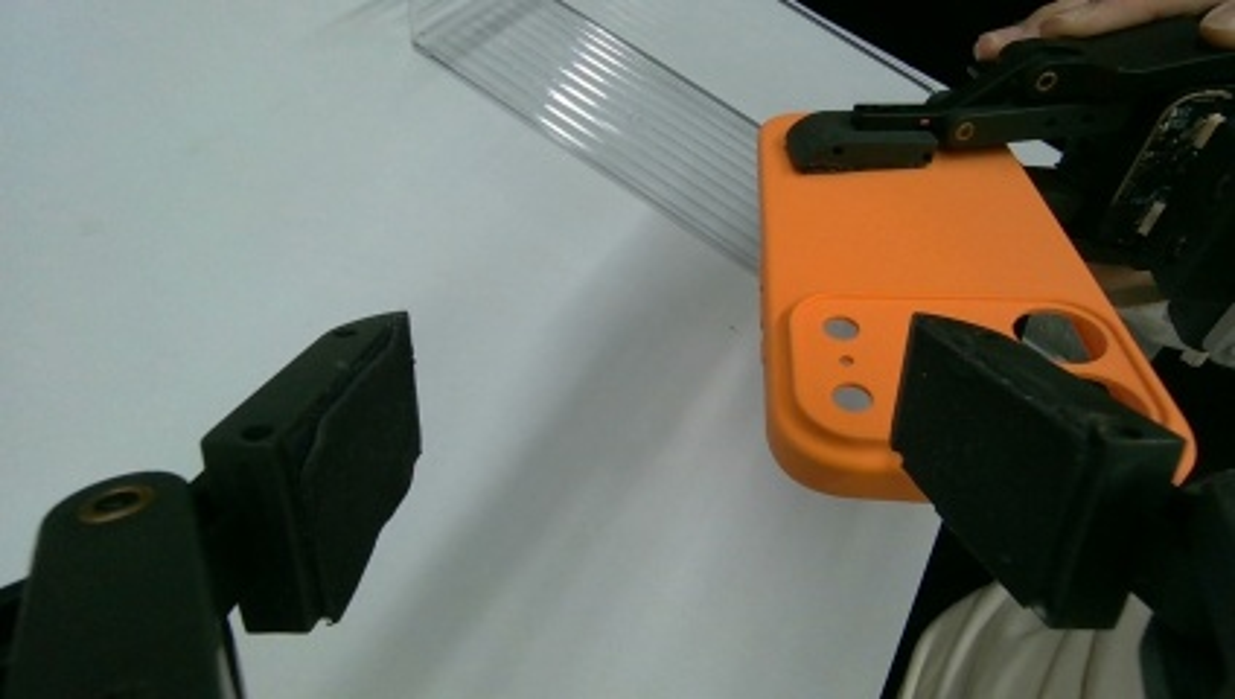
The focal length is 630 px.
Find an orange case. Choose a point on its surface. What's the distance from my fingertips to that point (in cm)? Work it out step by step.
Where the fingertips would meet: at (671, 391), depth ≈ 11.4 cm
Orange case: at (936, 240), depth ≈ 15.7 cm
Ahead = object depth - fingertip depth = 15.7 - 11.4 = 4.3 cm
Right of the fingertips ≈ 7.0 cm
Down from the fingertips ≈ -3.5 cm
Straight-line distance = sqrt(ahead^2 + right^2 + down^2) = sqrt(4.3^2 + 7.0^2 + (-3.5)^2) = 8.9 cm
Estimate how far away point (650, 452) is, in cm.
26.0
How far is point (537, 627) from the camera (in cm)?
21.9
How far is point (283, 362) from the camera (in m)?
0.244
